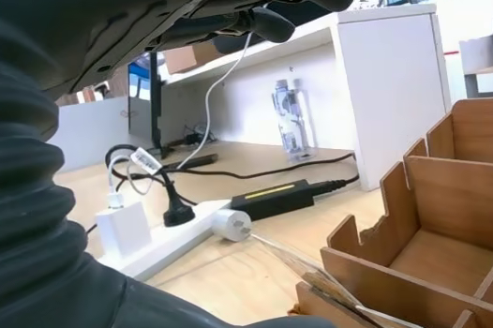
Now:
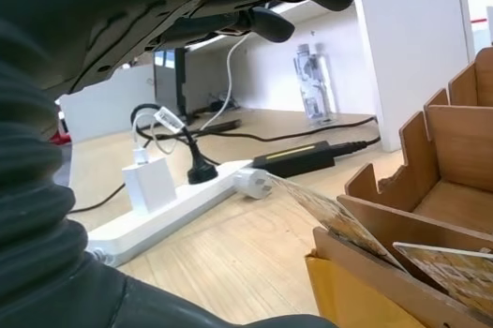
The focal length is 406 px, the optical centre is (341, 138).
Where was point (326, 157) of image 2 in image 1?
[306, 197]
